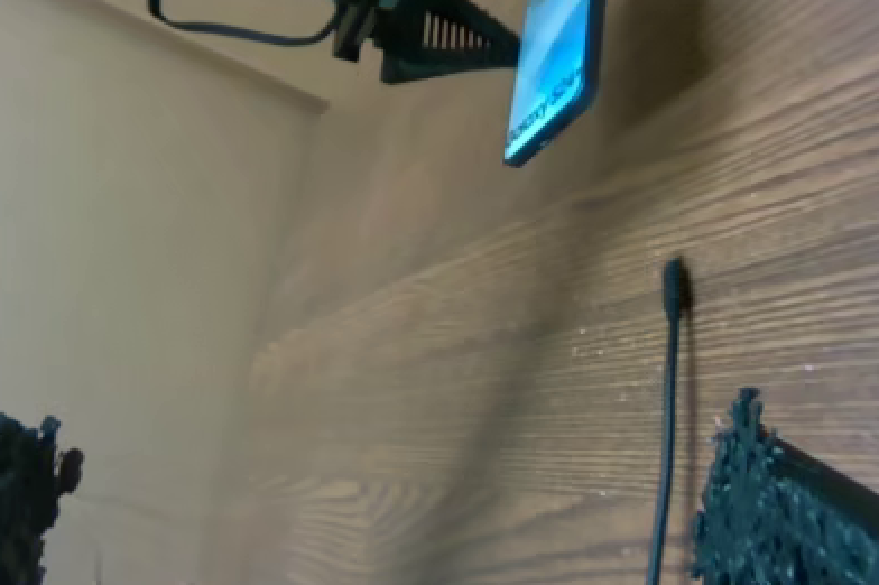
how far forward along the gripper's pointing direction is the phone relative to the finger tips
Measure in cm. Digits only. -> 23.6
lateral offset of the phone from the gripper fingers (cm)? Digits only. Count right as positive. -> +7.2
